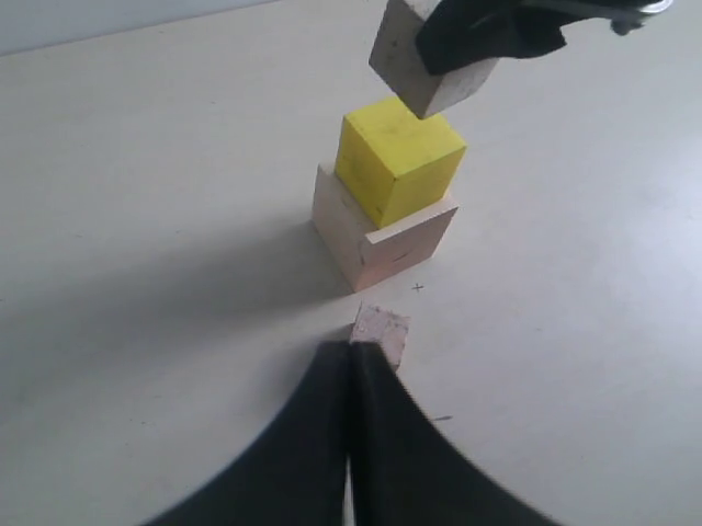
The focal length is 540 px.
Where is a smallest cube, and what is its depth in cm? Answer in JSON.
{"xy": [381, 332], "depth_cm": 38.4}
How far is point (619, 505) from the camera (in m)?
0.38
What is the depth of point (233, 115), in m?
0.53
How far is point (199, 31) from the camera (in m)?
0.58
